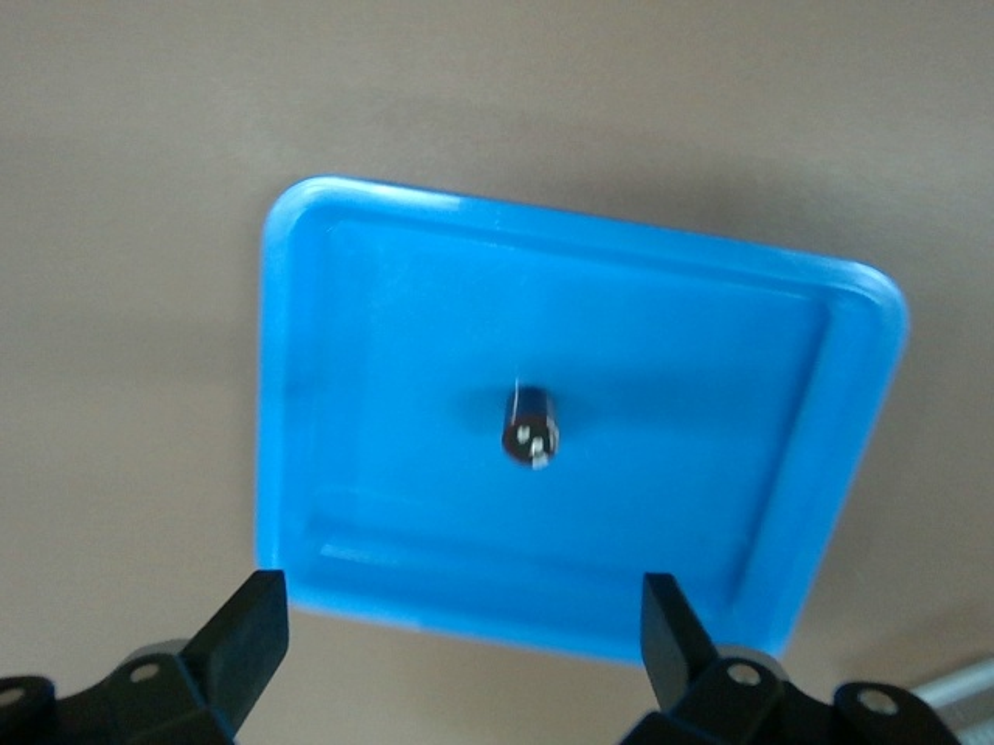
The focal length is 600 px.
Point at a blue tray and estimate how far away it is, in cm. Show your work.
Position in the image: (716, 371)
Endpoints: (260, 383), (850, 476)
Size in the image = sqrt((850 - 260)^2 + (476 - 383)^2) = 597 px
Real size: about 33.4 cm
Distance = focal length * real size / size in the image = 600 * 33.4 / 597 = 33.6 cm
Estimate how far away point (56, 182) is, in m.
0.330
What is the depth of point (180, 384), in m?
0.364
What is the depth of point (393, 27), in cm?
29.9
